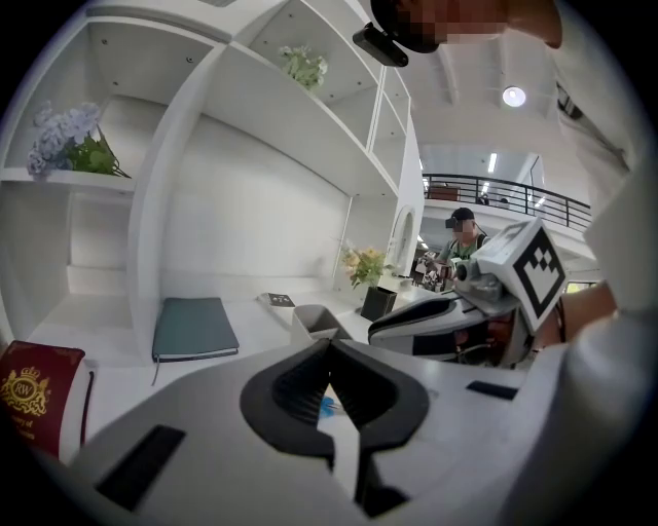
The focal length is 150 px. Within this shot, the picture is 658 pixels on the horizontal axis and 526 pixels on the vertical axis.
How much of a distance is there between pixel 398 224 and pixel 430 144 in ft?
15.258

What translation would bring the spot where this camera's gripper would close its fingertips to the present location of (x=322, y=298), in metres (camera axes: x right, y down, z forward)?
(-0.035, 0.095, 0.531)

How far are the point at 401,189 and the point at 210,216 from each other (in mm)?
723

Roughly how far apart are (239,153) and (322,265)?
0.555 m

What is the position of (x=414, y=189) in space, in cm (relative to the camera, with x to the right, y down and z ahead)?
(99.9, -85.6, 156.7)

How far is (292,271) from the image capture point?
618 millimetres

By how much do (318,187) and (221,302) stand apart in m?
0.546

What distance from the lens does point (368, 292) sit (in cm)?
57.2

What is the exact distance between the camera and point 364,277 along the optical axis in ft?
1.689

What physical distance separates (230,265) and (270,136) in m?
0.405

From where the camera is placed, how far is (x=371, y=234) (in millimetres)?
682

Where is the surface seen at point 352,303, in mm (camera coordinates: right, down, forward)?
(105, 181, 675)

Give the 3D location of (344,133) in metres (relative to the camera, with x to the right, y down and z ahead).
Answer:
(0.039, -0.314, 0.308)

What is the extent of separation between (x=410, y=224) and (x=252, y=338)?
180.5cm

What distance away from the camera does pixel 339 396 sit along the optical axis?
86mm

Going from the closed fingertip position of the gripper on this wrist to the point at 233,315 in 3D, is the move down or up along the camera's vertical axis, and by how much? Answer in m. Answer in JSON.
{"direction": "down", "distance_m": 0.086}

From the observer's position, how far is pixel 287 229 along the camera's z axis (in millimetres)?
553

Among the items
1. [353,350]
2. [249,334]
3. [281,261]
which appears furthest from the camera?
[281,261]

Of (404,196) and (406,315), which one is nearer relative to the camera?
(406,315)

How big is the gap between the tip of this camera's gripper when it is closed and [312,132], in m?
0.446

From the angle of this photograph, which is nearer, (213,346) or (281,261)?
(213,346)

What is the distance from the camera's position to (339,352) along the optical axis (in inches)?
3.54

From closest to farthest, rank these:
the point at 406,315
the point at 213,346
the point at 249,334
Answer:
the point at 406,315 < the point at 213,346 < the point at 249,334

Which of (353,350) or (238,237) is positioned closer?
(353,350)

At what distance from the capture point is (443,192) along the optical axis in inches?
133.87

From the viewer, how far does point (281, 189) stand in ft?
1.615

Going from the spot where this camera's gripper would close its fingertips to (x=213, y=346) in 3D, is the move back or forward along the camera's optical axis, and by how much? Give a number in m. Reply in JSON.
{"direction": "forward", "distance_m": 0.112}
